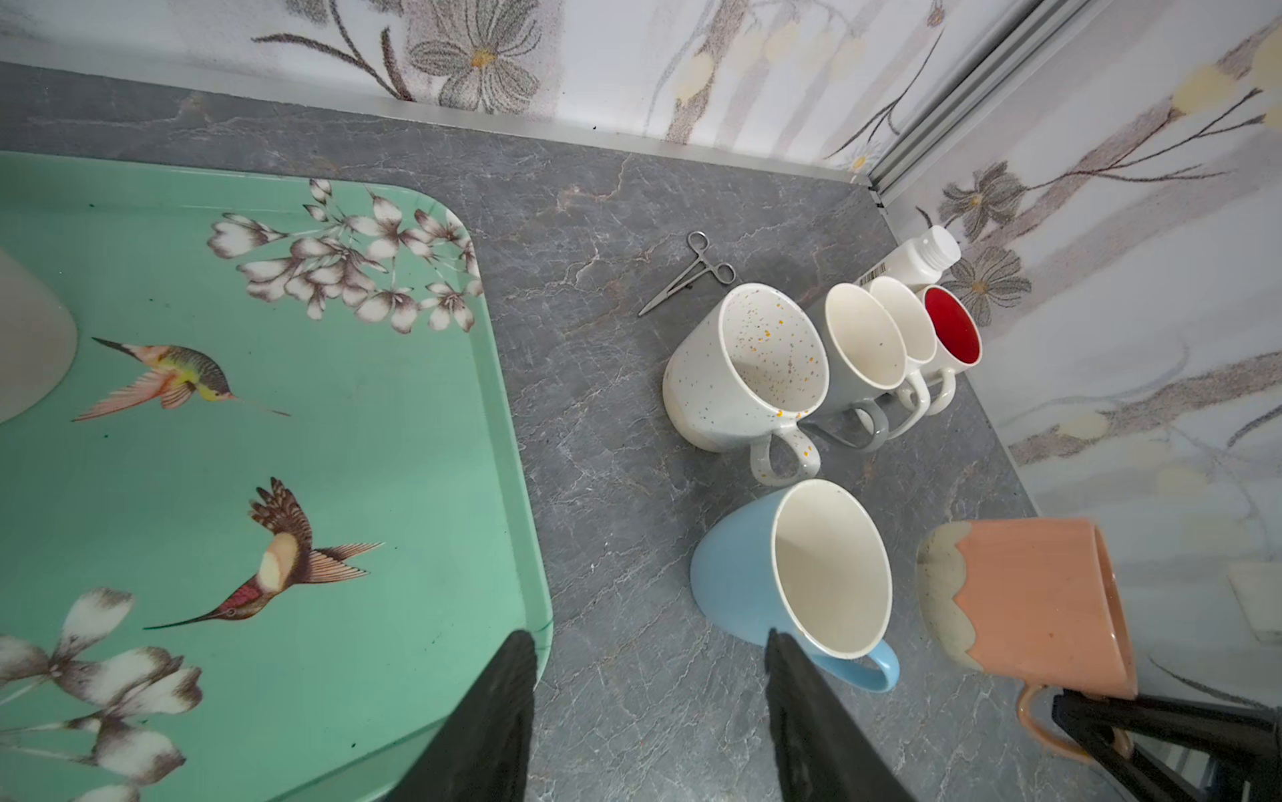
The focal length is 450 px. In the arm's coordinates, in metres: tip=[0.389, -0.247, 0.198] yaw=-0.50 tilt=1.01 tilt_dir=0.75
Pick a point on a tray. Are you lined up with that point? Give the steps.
Tray: pixel (507, 446)
Where the gripper would land if it went straight down: (500, 647)
Gap right in the picture ~ -0.013 m
Gap up in the picture ~ 0.100 m
Picture right, in the arm's axes = (cos(yaw), sin(yaw)) = (cos(-0.50), sin(-0.50)) = (0.878, -0.479)
Picture up, in the arm's axes = (-sin(yaw), cos(yaw)) = (0.479, 0.878)
Move = gap right * picture right + gap up * picture up = -0.013 * (0.878, -0.479) + 0.100 * (0.479, 0.878) = (0.036, 0.094) m
Target = tip + move = (0.389, -0.247) + (0.036, 0.094) = (0.425, -0.153) m
Distance to move = sqrt(0.036**2 + 0.094**2) = 0.101 m
Lined up (within 0.02 m)? 0.101 >= 0.02, so no
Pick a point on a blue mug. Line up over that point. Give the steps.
Blue mug: pixel (736, 575)
Where the gripper would land if it went straight down: (500, 647)
Gap right in the picture ~ 0.105 m
Gap up in the picture ~ 0.030 m
Picture right, in the arm's axes = (cos(yaw), sin(yaw)) = (cos(-0.50), sin(-0.50)) = (0.878, -0.479)
Picture up, in the arm's axes = (-sin(yaw), cos(yaw)) = (0.479, 0.878)
Move = gap right * picture right + gap up * picture up = 0.105 * (0.878, -0.479) + 0.030 * (0.479, 0.878) = (0.107, -0.024) m
Target = tip + move = (0.389, -0.247) + (0.107, -0.024) = (0.496, -0.271) m
Distance to move = sqrt(0.107**2 + (-0.024)**2) = 0.110 m
Lined up before moving (within 0.02 m)? 0.110 >= 0.02, so no
